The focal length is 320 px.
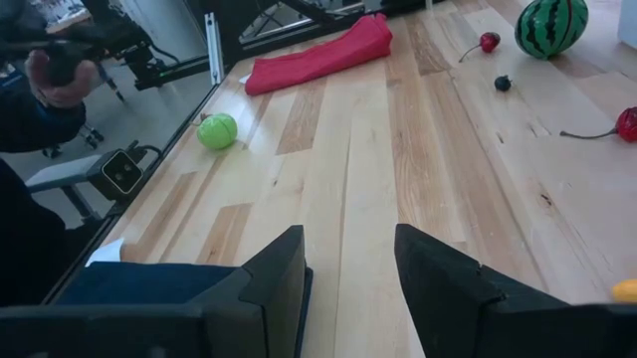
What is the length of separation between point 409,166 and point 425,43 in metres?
0.284

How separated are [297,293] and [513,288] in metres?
0.050

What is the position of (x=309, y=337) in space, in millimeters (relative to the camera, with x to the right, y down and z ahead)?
(-7, 97, 201)

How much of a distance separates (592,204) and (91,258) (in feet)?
1.399

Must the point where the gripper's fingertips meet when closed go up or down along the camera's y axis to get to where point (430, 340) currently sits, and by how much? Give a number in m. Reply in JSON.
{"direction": "down", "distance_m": 0.021}

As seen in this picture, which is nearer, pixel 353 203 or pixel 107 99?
pixel 353 203

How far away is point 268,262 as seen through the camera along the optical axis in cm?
7.7

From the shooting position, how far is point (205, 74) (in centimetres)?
72.7

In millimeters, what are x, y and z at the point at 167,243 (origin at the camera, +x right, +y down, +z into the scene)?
(-149, 60, 315)

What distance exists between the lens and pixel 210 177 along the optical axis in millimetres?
383

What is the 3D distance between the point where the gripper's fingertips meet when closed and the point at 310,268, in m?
0.139

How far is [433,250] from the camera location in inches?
3.28

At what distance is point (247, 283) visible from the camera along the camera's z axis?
6.5 cm

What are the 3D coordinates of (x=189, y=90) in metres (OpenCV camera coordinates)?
(-0.269, -0.186, 0.664)

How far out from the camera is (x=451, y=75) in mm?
389

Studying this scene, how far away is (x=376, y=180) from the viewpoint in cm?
29.1

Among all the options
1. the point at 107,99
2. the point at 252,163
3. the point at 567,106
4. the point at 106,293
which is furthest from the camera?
the point at 107,99

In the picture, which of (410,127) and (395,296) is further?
(410,127)

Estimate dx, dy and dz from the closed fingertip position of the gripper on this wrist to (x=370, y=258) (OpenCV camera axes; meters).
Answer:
(0.025, 0.036, 0.122)

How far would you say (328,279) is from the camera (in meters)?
0.228

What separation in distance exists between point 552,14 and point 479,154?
17.7cm

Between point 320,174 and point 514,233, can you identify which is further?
point 320,174

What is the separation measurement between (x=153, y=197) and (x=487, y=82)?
0.407 meters

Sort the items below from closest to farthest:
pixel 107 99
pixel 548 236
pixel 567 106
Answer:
pixel 548 236
pixel 567 106
pixel 107 99

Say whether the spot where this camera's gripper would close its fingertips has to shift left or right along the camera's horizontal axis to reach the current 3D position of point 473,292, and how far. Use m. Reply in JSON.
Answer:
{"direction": "right", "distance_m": 0.019}

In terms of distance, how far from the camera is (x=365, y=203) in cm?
27.3

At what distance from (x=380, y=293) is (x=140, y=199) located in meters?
0.322
